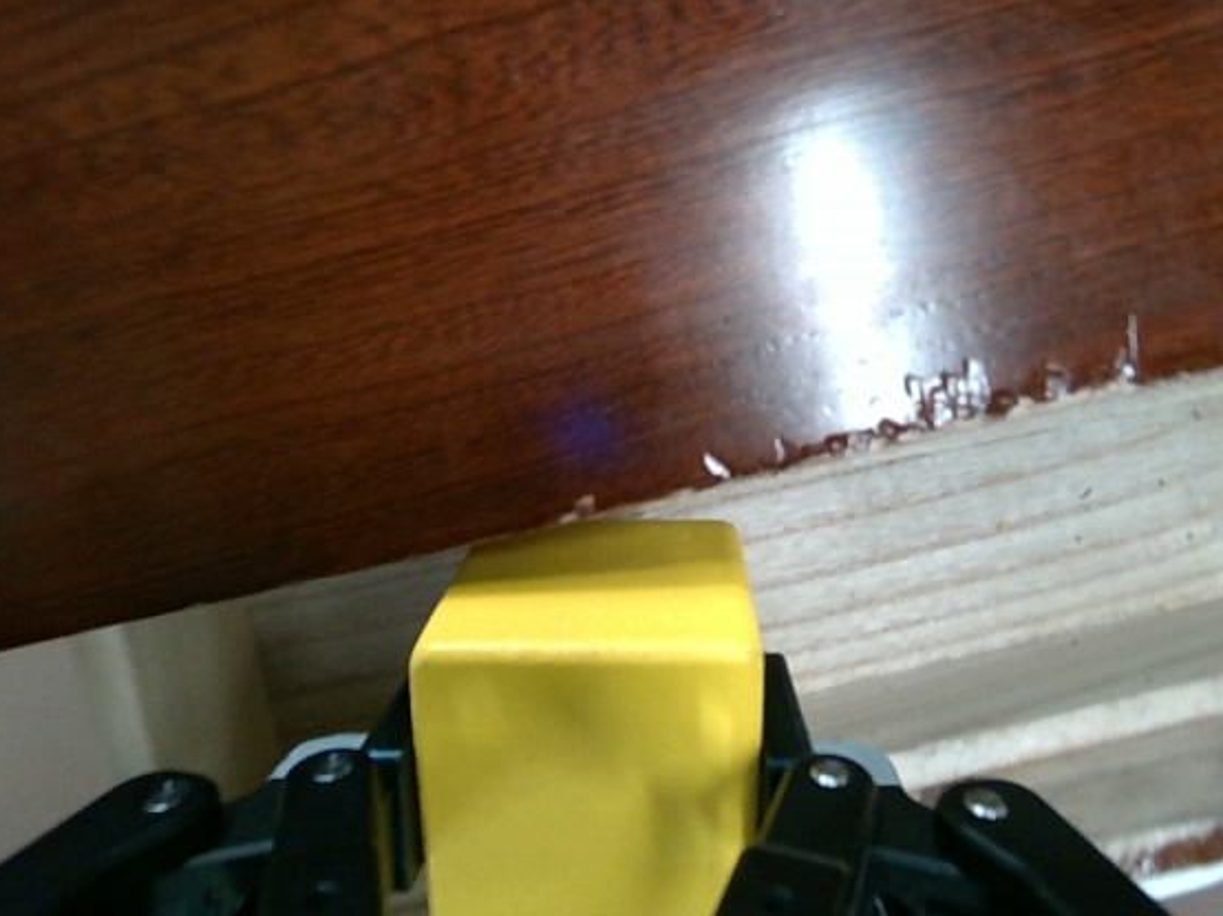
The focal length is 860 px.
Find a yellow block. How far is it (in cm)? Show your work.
Location: (588, 661)
Endpoints: (413, 719), (760, 719)
Span in the image = 760 - 413 = 347 px
True span ≈ 4.9 cm
Depth = focal length × true span / span in the image = 860 × 4.9 / 347 = 12.1 cm
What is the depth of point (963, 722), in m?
0.192
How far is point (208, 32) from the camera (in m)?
0.128
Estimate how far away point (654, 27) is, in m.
0.131
